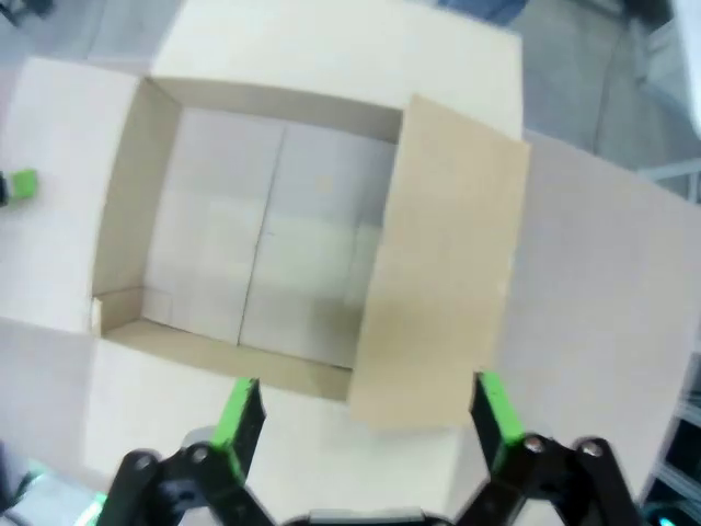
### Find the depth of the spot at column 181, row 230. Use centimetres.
40.1

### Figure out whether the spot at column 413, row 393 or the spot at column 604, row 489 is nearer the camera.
spot at column 604, row 489

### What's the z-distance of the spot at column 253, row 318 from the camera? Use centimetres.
40.7

